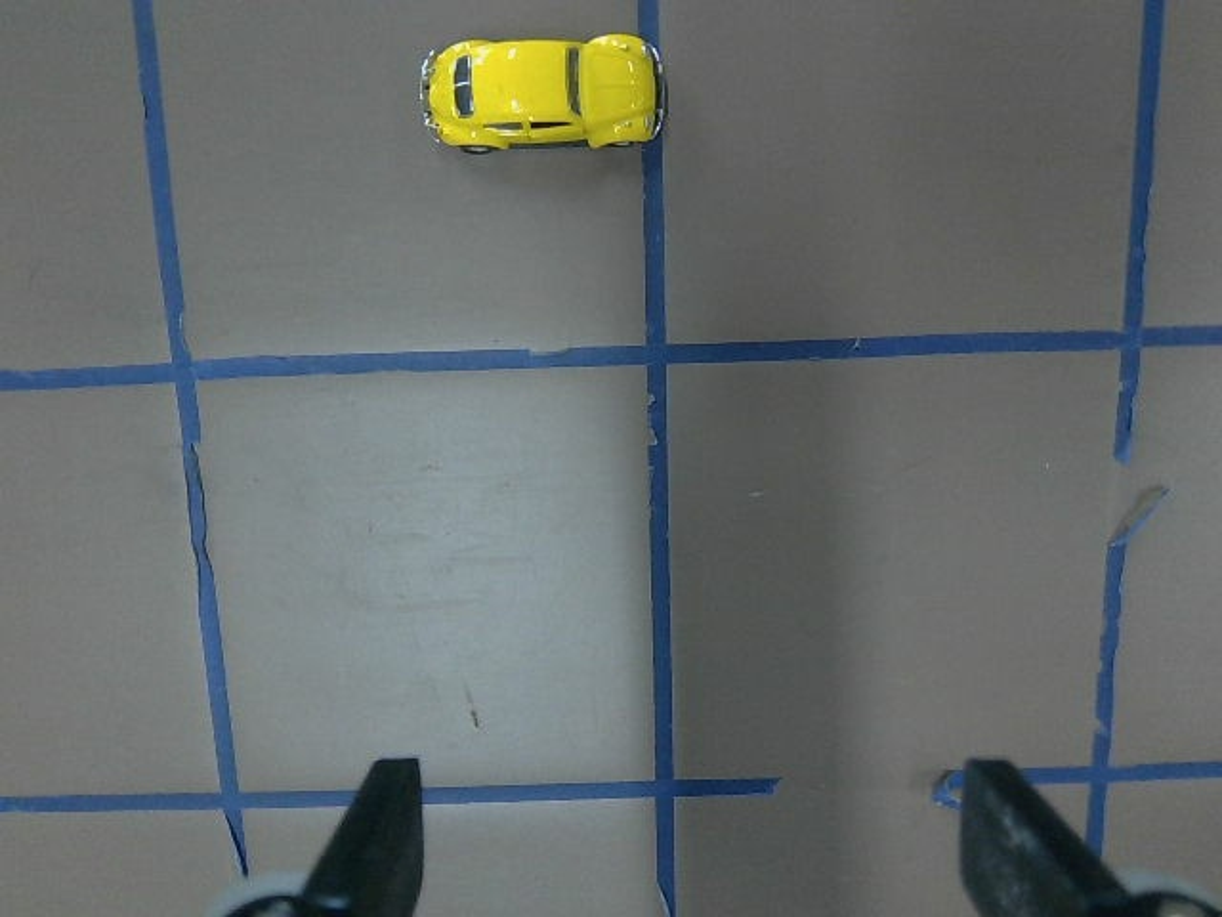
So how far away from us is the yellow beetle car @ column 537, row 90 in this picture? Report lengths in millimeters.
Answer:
399 millimeters, roughly.
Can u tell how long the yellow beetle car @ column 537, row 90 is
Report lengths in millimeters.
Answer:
It comes to about 116 millimeters.
